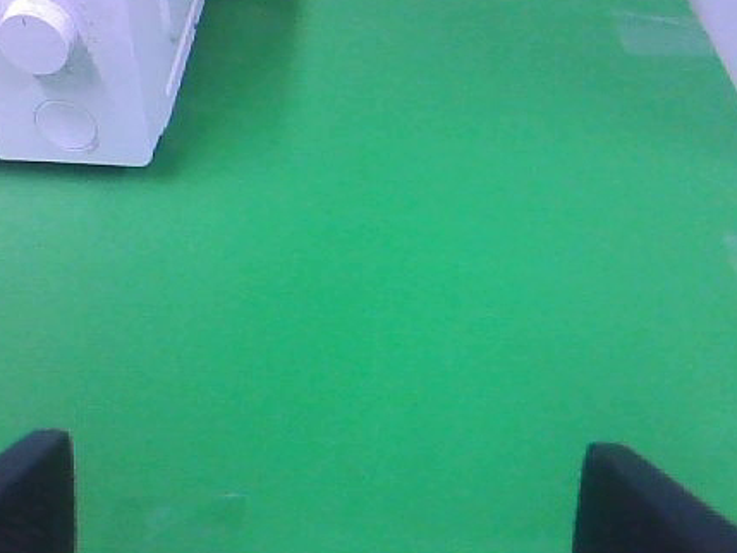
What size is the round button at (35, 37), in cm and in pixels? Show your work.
True size ≈ 3.7 cm
Edges: (21, 67), (53, 2)
Apparent size = √((53 − 21)² + (67 − 2)²) = 72 px
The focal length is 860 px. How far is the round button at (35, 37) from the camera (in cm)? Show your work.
Depth = focal length × true size / apparent size = 860 × 3.7 / 72 = 44.2 cm
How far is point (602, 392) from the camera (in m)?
0.437
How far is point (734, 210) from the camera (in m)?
0.535
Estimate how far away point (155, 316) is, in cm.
45.6
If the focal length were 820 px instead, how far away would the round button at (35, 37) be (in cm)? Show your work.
Depth = focal length × true size / apparent size = 820 × 3.7 / 72 = 42.1 cm
